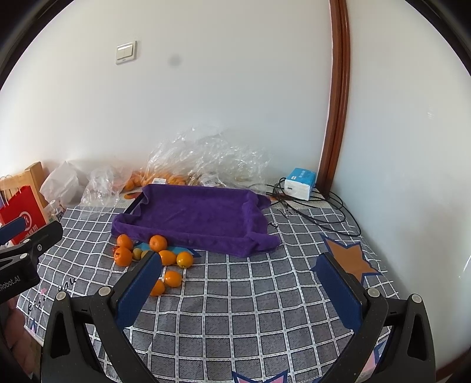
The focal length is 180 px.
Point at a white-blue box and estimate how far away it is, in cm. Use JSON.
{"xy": [300, 182], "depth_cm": 55.8}
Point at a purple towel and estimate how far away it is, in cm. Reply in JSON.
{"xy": [216, 220], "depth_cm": 46.0}
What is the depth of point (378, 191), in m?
0.425
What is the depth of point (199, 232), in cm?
41.8
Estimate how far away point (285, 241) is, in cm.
40.5
